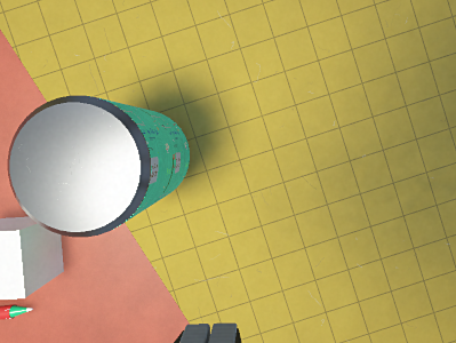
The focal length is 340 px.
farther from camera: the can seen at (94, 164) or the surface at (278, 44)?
the surface at (278, 44)
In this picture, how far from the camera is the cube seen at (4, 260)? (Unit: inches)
10.2 in
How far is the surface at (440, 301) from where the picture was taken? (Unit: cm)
28.2 cm
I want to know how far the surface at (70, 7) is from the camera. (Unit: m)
0.286 m
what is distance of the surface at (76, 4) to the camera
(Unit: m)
0.285 m
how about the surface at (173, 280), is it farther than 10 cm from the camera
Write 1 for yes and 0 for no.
1
